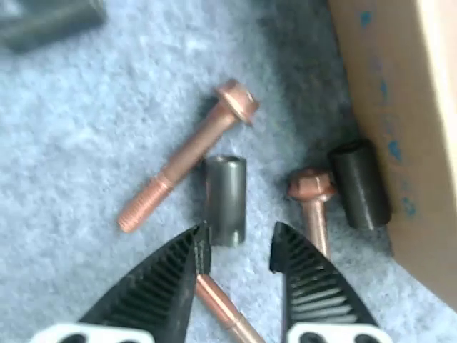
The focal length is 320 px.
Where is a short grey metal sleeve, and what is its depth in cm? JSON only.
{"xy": [225, 200], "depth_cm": 12.5}
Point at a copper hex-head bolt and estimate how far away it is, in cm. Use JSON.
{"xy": [189, 153], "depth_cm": 12.6}
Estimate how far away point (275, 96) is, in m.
0.132
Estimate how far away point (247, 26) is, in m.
0.126
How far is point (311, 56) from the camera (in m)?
0.131
